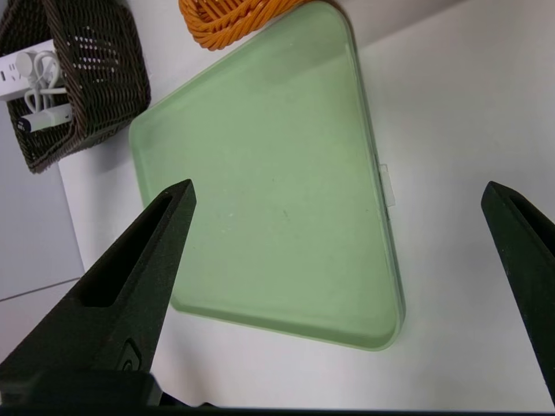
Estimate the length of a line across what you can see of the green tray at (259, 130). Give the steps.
Real size ≈ 27.3 cm
Edge pixels: (234, 52), (289, 333)
Size in pixels = sqrt((289 - 234)^2 + (333 - 52)^2) = 286 px
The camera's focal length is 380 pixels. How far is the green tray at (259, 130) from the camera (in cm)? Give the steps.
Distance from the camera = focal length * real size / size in pixels = 380 * 27.3 / 286 = 36.3 cm
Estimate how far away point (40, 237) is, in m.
0.784
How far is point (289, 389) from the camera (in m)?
0.392
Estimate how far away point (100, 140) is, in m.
0.572
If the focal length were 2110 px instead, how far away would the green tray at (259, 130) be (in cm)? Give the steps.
Distance from the camera = focal length * real size / size in pixels = 2110 * 27.3 / 286 = 201.4 cm
